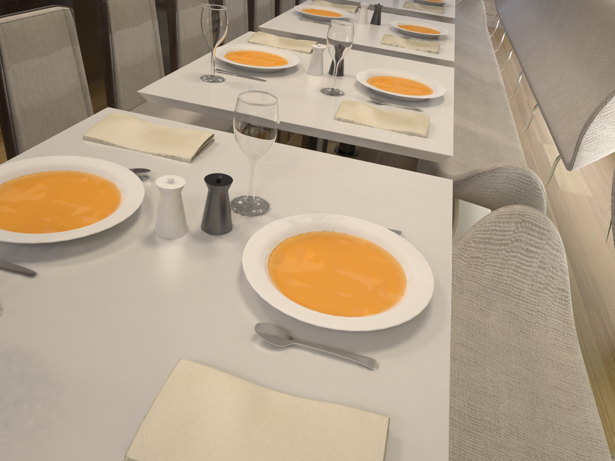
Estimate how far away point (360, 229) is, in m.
0.882
